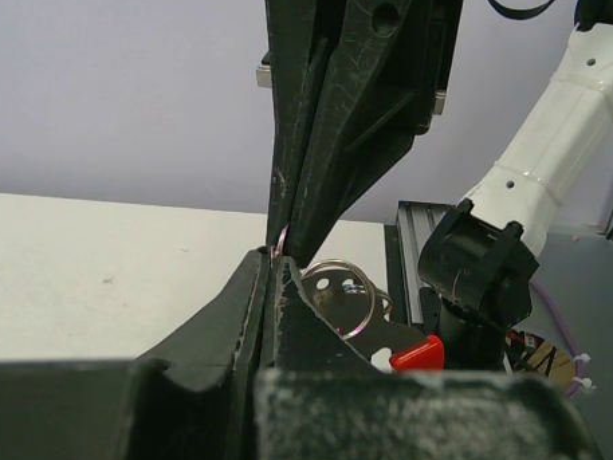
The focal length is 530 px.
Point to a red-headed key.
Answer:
[415,353]

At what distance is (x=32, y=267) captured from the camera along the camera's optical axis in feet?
2.010

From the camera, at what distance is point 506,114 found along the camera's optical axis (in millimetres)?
706

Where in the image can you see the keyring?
(342, 282)

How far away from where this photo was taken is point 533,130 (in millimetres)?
436

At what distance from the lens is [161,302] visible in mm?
571

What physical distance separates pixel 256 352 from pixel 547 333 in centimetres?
55.0

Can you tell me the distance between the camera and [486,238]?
42.2 cm

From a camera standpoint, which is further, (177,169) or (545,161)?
(177,169)

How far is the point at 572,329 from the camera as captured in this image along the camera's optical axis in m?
0.566

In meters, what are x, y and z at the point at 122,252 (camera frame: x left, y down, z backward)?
(0.228, 0.028, -0.649)

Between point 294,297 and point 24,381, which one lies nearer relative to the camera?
point 24,381

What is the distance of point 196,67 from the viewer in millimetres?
701

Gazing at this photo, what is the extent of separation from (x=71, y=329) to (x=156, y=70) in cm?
36.8

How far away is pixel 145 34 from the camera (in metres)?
0.684

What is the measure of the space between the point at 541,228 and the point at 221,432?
41.8 centimetres

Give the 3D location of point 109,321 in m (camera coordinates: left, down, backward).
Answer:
(0.203, 0.094, -0.540)

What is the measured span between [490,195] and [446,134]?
1.022 ft
